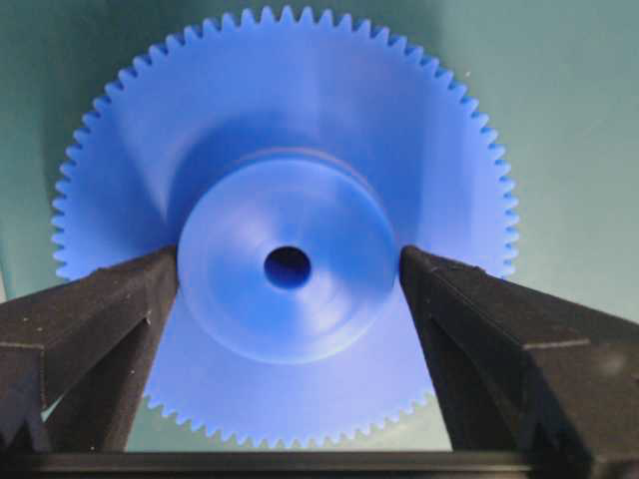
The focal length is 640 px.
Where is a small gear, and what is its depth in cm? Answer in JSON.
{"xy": [331, 184], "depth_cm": 16.0}
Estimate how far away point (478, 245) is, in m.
0.181
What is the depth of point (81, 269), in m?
0.177
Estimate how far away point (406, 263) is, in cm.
15.9
